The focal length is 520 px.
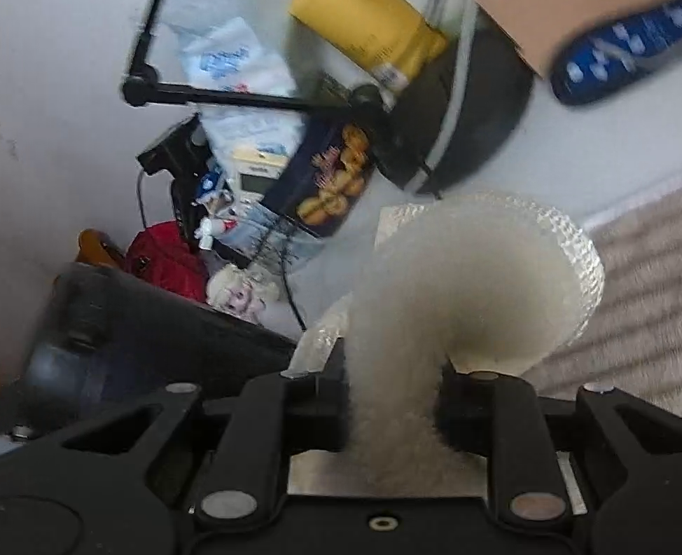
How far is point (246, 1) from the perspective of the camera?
36.8cm

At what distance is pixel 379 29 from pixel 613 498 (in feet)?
1.493

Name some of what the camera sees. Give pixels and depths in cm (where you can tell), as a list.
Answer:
- blue patterned slipper (676, 26): 24.3 cm
- folded fluffy cream-white cleaning cloth (473, 285)

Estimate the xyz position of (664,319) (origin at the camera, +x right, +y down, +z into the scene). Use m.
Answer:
(0.141, 0.021, 0.197)

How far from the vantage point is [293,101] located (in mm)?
401

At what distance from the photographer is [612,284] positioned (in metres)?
0.229

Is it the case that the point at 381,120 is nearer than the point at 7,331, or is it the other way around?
the point at 381,120

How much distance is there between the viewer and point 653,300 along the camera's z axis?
0.206 metres

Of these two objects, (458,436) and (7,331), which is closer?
(458,436)

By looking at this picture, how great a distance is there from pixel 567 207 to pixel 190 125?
47.0cm

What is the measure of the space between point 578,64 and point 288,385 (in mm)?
309

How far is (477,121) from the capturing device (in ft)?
1.127

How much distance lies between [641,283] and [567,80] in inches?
6.41

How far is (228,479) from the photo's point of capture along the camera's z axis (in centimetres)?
6.4

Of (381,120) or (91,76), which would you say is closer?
(381,120)

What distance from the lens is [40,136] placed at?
30.06 inches

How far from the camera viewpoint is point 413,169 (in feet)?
1.256

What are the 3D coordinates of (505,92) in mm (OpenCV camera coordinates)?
(115, -130, 338)
